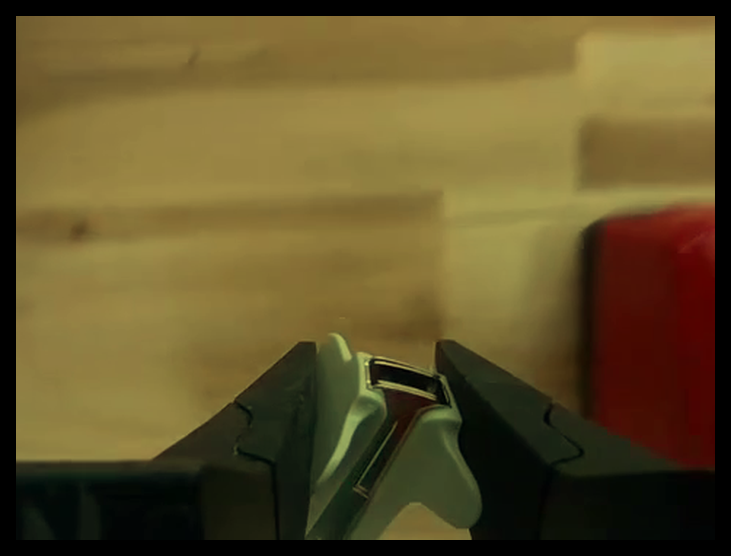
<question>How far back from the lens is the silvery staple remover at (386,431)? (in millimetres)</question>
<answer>about 87 mm</answer>
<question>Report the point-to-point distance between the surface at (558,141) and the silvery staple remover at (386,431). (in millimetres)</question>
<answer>about 100 mm</answer>
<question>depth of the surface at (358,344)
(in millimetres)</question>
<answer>about 140 mm</answer>
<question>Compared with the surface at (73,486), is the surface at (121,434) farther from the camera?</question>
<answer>yes</answer>
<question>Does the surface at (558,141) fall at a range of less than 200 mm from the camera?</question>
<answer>yes</answer>
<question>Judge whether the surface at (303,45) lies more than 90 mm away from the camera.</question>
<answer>yes</answer>
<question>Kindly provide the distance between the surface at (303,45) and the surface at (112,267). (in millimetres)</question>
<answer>about 86 mm</answer>
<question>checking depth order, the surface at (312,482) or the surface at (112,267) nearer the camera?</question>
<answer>the surface at (312,482)</answer>
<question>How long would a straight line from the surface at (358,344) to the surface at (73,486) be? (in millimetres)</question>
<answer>about 109 mm</answer>
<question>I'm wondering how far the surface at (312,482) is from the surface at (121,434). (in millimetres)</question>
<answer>about 82 mm</answer>
